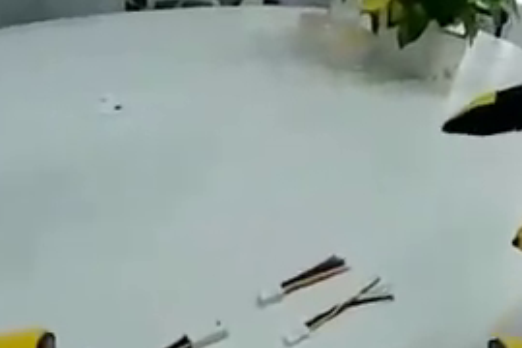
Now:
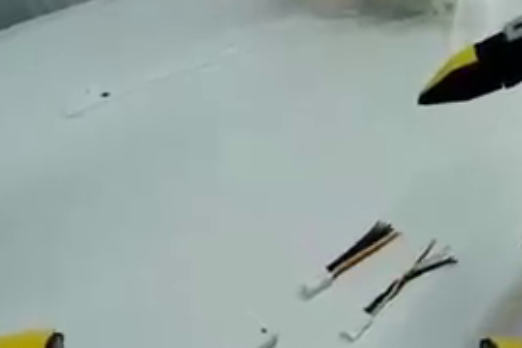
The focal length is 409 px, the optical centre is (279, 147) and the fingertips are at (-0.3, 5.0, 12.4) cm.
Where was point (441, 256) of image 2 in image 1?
[382, 292]
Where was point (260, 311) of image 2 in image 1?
[218, 310]
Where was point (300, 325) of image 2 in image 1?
[249, 326]
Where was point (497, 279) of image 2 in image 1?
[428, 317]
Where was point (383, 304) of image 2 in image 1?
[322, 322]
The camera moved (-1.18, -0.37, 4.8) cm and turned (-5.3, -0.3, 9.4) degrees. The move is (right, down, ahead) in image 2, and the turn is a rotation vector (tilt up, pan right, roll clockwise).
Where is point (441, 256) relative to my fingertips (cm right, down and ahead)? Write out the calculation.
In image 1: (382, 292)
Lens distortion: too large to triangulate
Depth ≈ 24.6 cm
Right of the camera ≈ 10.6 cm
Down from the camera ≈ 7.1 cm
From the fingertips = (right, down, depth) - fingertips = (10.6, 7.1, 24.6) - (-0.3, 5.0, 12.4) = (10.9, 2.1, 12.2) cm
Between the fingers? no
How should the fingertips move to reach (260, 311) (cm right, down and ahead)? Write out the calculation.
In image 1: (218, 310)
Lens distortion: too large to triangulate
Depth ≈ 21.6 cm
Right of the camera ≈ -1.0 cm
Down from the camera ≈ 9.2 cm
From the fingertips = (right, down, depth) - fingertips = (-1.0, 9.2, 21.6) - (-0.3, 5.0, 12.4) = (-0.7, 4.2, 9.2) cm
Between the fingers? no
